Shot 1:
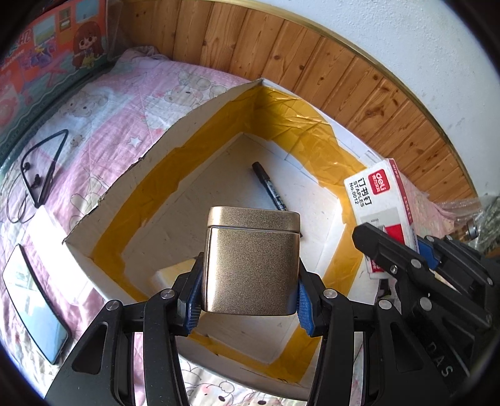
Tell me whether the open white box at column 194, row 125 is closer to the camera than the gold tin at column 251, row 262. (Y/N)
N
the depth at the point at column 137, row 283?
18 centimetres
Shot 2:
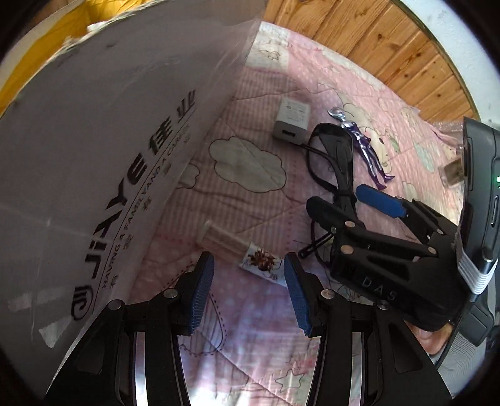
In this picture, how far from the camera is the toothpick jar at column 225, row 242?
13 centimetres
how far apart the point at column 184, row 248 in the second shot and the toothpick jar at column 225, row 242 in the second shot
3 centimetres
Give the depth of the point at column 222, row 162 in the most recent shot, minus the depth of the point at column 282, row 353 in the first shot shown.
-3 centimetres
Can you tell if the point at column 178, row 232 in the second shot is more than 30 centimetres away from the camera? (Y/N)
N
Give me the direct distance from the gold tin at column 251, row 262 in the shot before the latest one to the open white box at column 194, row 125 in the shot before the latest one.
15 centimetres
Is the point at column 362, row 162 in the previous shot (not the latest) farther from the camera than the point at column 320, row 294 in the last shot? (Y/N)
Y
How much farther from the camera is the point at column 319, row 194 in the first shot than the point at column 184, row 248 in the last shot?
19 centimetres
